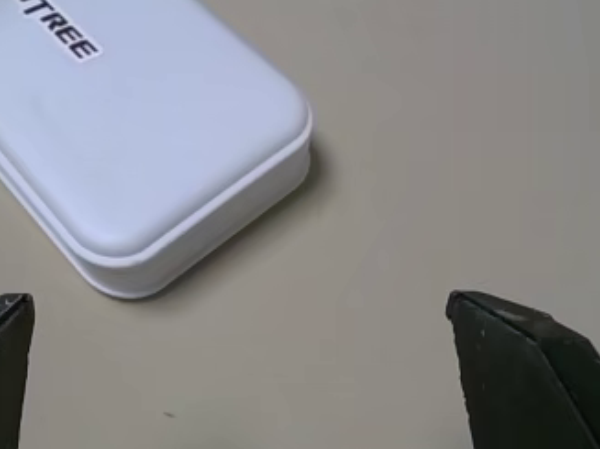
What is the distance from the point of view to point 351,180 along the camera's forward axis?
0.800 feet

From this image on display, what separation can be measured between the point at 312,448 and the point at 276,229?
2.75 inches

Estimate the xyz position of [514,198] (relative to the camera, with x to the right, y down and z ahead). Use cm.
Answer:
(6.7, -0.8, 24.4)

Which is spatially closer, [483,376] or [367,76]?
[483,376]

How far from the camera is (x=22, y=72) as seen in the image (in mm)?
222

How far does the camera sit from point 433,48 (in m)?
0.276

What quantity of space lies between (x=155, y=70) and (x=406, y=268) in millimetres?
99

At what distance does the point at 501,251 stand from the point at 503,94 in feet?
0.207

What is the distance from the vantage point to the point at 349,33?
277 mm

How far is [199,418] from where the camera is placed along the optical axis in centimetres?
19.8

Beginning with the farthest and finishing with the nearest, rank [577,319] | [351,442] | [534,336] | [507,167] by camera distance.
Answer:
[507,167], [577,319], [351,442], [534,336]

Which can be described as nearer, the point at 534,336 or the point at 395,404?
the point at 534,336

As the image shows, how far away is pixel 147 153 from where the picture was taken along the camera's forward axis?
21.0 centimetres

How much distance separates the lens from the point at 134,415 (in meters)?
0.197

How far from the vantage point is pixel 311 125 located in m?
0.226

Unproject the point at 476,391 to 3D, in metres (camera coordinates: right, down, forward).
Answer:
(0.027, 0.026, 0.117)

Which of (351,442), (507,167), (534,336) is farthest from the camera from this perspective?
(507,167)

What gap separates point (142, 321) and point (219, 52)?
3.48 inches

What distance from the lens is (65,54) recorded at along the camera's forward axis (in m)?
0.227

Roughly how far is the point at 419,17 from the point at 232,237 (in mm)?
117

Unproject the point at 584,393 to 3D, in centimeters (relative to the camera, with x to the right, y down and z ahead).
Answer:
(3.4, 2.1, 9.3)

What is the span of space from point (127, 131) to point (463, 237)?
0.108 metres

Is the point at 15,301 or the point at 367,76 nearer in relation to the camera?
the point at 15,301
